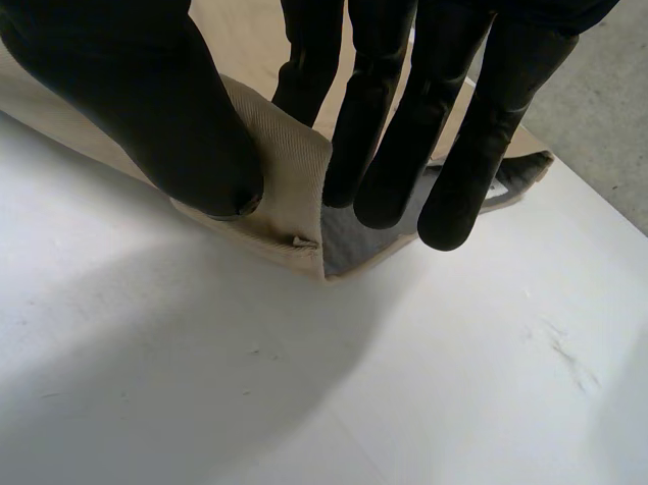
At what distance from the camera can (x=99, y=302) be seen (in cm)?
13.4

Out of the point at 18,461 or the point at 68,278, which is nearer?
the point at 18,461

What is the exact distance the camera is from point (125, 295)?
0.140 meters

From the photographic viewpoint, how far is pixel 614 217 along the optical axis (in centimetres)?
50.3

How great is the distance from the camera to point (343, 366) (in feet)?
0.544

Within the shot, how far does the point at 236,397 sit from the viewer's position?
0.451 ft

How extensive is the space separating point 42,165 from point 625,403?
1.100 ft

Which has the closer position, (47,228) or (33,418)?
(33,418)

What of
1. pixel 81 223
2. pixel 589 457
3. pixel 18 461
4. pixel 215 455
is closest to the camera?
pixel 18 461

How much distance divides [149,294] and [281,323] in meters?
0.052

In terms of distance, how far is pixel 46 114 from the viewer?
0.511ft

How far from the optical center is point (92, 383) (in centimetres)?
11.9

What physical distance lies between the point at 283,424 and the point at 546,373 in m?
0.167

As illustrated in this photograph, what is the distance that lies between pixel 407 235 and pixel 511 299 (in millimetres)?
85

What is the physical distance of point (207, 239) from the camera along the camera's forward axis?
0.172 metres

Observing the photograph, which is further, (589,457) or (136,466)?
(589,457)

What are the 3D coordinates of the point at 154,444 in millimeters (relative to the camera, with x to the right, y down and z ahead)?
(-50, 60, 118)

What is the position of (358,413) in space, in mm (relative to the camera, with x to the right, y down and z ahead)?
(13, 66, 156)

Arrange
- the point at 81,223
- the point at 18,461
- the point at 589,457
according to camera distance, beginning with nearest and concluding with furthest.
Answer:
the point at 18,461, the point at 81,223, the point at 589,457

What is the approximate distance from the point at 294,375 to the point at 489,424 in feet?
0.323

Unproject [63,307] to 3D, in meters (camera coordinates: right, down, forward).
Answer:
(-0.084, 0.021, 0.128)

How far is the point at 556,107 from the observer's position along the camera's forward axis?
535 millimetres

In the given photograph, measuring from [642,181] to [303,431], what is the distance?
567 millimetres
